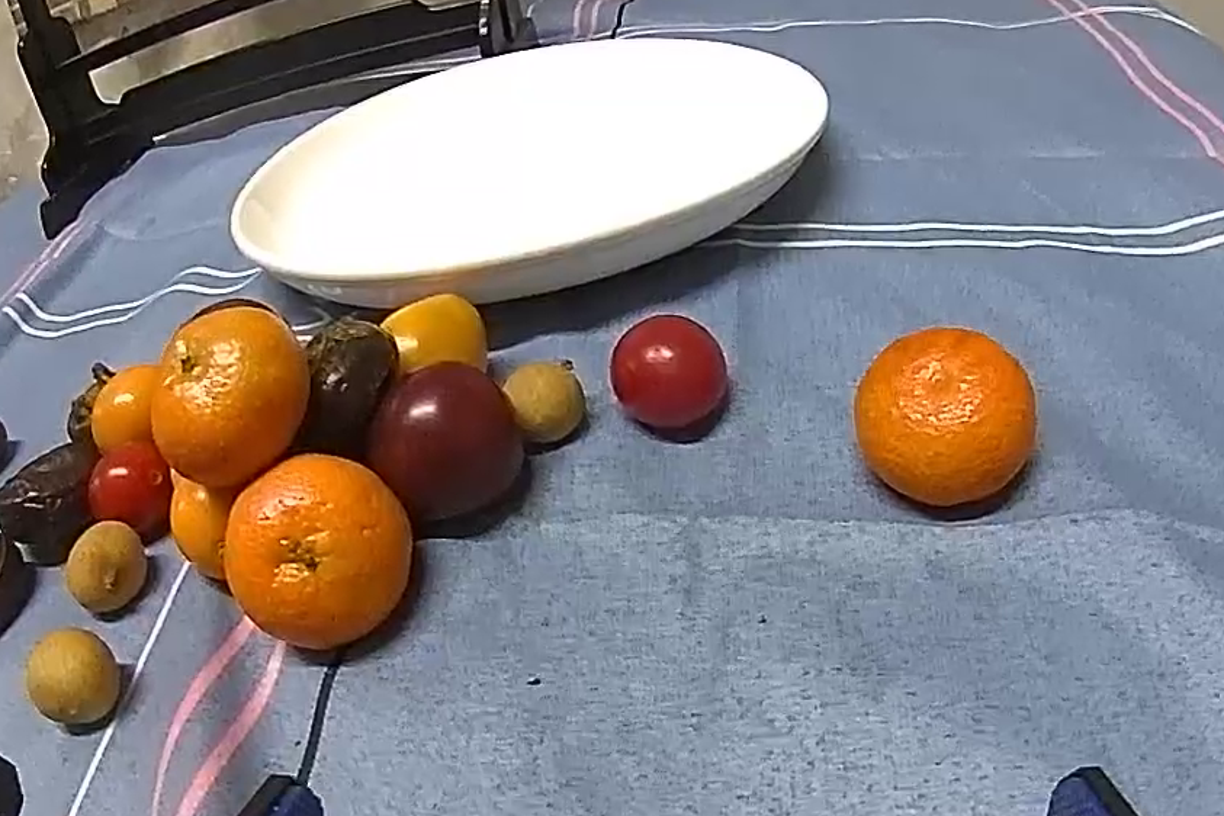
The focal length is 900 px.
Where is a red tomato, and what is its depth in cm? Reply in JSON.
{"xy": [668, 372], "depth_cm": 23.1}
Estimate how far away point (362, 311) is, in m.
0.309
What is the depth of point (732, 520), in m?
0.216
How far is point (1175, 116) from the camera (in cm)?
35.7
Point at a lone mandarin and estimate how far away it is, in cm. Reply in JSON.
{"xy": [944, 415], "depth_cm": 19.6}
